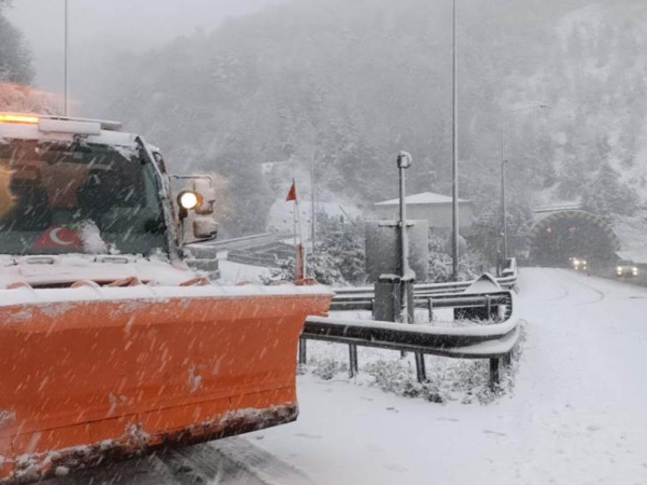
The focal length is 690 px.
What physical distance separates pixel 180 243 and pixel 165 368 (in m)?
2.14

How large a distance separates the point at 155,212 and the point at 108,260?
3.11ft

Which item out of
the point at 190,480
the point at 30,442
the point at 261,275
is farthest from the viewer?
the point at 261,275

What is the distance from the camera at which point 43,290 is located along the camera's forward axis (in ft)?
12.4

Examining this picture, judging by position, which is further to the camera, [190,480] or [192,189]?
[192,189]

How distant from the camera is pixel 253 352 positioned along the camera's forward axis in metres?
4.98

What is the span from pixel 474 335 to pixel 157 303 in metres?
4.12

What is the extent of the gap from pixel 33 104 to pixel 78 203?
2631 centimetres

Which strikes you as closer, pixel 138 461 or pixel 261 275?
pixel 138 461

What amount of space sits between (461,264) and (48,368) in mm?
29517

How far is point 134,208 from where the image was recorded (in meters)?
6.22

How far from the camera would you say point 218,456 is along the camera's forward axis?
216 inches

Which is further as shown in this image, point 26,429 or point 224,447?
point 224,447

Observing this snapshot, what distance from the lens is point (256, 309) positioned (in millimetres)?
4630

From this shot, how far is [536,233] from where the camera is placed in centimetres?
7203

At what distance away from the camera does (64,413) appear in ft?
13.4

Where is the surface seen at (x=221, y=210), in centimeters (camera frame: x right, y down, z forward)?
(-969, -299, 6519)

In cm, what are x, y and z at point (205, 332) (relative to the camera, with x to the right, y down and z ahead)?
(-79, 60, 458)

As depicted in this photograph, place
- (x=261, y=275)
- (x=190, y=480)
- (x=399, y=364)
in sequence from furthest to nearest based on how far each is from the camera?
(x=261, y=275) → (x=399, y=364) → (x=190, y=480)

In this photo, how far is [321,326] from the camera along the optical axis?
8.42 metres

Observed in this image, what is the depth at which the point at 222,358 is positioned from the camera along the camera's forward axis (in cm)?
476

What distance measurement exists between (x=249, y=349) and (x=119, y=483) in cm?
131

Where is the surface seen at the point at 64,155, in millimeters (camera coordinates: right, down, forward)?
(-2339, -788, 6207)
